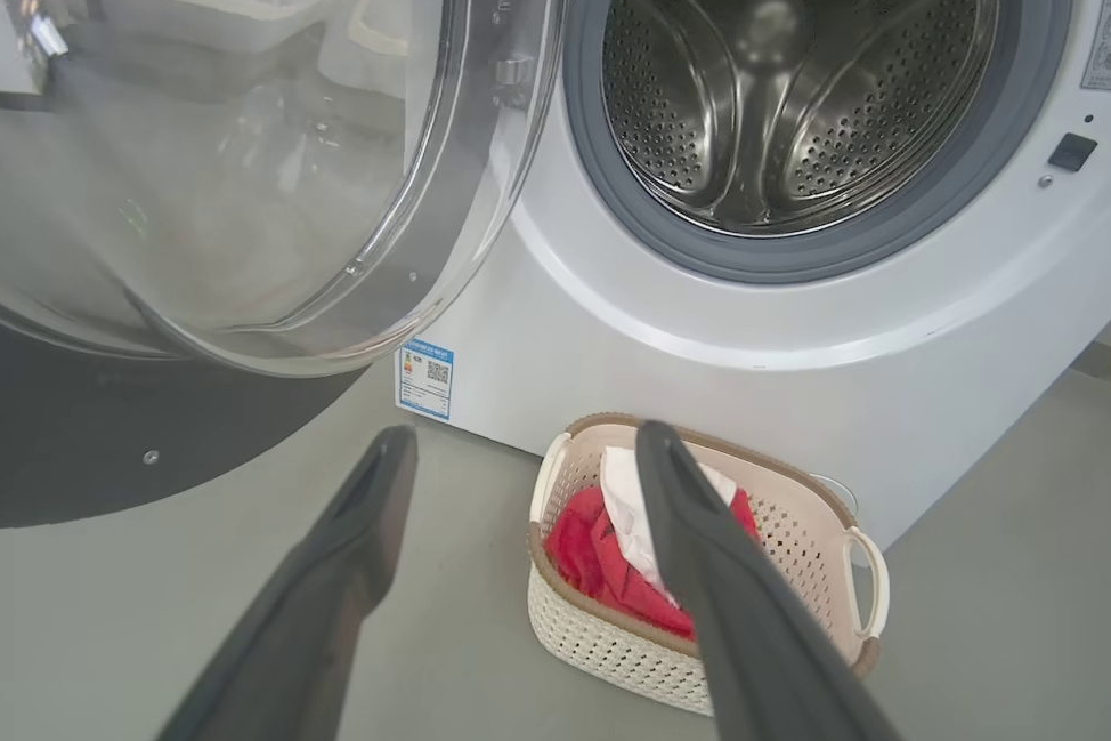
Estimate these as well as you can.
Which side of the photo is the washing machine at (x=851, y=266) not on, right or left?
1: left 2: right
1
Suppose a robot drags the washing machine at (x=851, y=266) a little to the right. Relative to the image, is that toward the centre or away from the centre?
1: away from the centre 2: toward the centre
1
